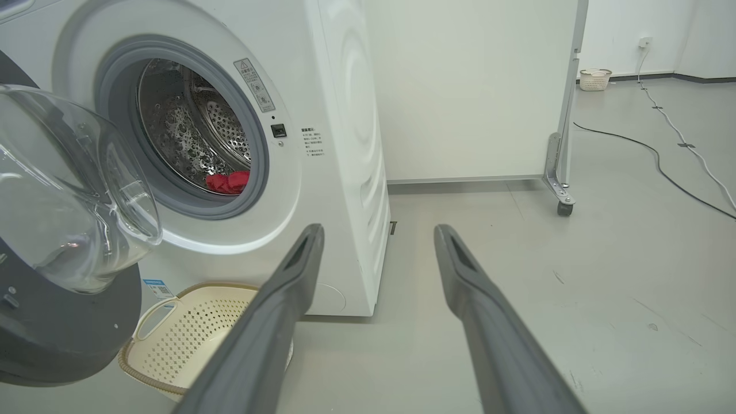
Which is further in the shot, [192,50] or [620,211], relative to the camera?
[620,211]

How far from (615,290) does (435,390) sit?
0.50 meters

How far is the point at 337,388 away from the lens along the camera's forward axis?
543 mm

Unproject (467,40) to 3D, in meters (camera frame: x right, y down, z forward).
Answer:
(0.289, -0.537, 0.793)

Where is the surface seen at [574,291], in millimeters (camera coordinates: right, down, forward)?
(494, 156, 652)

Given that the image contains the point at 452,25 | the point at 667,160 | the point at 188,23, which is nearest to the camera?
the point at 188,23

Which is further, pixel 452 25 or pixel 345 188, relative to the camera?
pixel 452 25

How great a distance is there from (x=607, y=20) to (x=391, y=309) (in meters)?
2.93

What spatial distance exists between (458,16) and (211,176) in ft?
2.55

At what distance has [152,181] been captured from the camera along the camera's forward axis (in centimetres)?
55.3

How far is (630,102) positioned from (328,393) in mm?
2579

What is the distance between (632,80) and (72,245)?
351.5 centimetres

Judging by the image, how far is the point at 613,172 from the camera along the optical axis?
3.583 feet

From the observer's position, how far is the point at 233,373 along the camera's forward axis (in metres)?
0.06

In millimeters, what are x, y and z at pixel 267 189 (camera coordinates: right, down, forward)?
(-186, -70, 518)

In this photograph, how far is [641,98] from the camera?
187.7 cm

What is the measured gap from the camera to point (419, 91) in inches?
35.09

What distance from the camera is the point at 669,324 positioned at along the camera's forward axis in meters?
0.55

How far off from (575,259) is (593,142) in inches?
39.08

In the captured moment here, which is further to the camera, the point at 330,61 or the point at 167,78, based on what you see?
the point at 167,78

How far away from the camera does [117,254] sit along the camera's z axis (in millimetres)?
347

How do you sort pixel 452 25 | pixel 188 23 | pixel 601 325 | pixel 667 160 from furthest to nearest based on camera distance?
pixel 667 160
pixel 452 25
pixel 601 325
pixel 188 23

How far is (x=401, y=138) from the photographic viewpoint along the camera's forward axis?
0.99 meters
